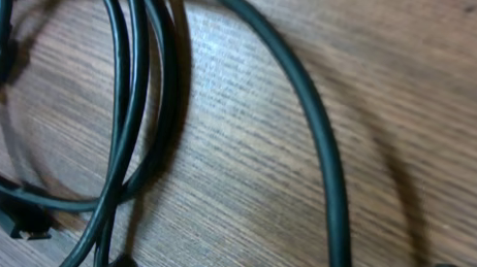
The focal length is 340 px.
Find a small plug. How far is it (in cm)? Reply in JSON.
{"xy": [23, 219], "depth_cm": 14.6}
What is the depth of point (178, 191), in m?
0.133
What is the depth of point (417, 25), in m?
0.108
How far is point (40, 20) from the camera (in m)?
0.155
